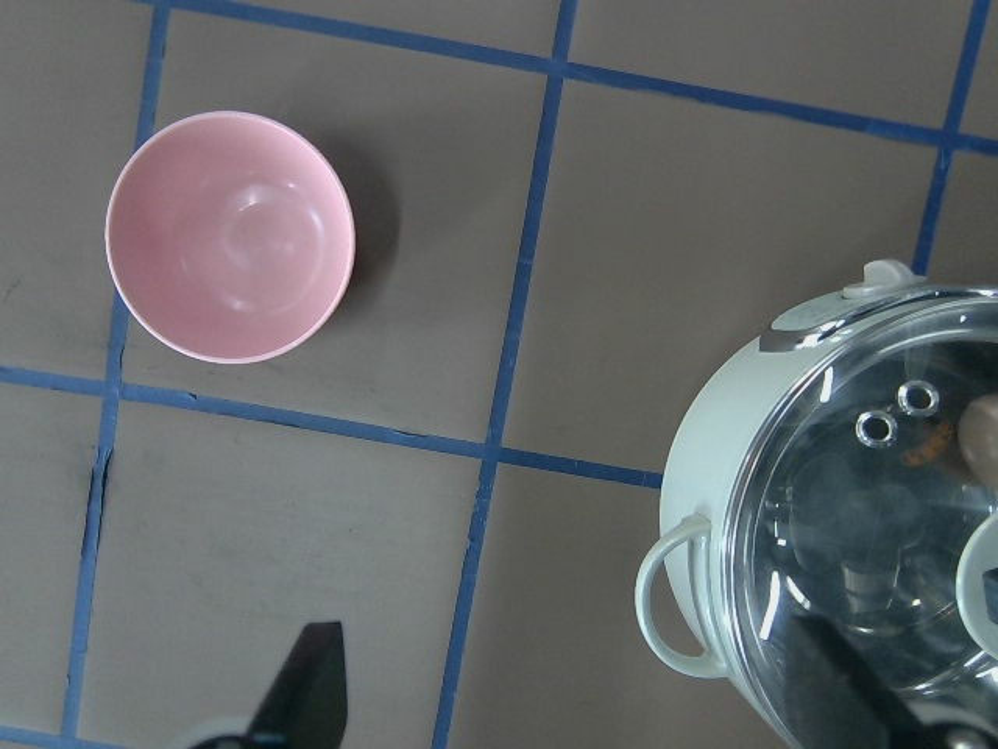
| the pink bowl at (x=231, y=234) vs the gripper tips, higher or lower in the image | higher |
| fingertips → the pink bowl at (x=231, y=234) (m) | 0.355 |
